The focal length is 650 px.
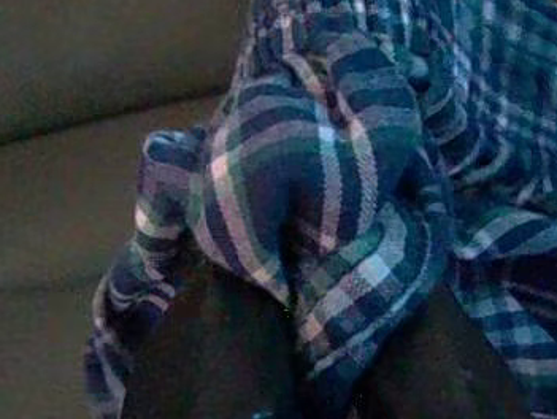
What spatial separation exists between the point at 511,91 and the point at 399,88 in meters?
0.049

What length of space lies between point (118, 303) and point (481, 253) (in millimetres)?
59

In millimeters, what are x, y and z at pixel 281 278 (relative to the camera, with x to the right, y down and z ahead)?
(0, 7, 69)

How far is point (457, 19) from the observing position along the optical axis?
0.109 m

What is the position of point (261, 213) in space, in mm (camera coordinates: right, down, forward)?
(-2, 0, 67)

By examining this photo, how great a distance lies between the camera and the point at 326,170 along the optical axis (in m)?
0.067

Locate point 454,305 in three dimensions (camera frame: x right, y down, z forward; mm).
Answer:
(19, 11, 72)

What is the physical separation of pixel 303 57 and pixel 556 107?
0.201 ft

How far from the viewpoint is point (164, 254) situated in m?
0.091

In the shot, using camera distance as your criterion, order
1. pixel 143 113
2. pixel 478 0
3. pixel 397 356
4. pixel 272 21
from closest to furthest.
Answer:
pixel 397 356, pixel 272 21, pixel 478 0, pixel 143 113

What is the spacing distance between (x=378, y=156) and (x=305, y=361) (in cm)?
2.3

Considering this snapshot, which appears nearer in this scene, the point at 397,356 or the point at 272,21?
the point at 397,356

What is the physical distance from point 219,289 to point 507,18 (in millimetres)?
80

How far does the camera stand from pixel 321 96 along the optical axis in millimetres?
77

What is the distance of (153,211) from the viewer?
3.49 inches

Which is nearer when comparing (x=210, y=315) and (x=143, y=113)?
(x=210, y=315)

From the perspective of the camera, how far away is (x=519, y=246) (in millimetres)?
98

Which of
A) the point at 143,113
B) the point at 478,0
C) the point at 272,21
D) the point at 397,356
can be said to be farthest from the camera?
the point at 143,113

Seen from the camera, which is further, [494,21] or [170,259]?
[494,21]

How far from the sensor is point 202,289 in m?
0.070

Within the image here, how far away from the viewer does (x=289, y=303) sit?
69mm

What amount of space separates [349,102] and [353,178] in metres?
0.011

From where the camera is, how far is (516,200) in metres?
0.107
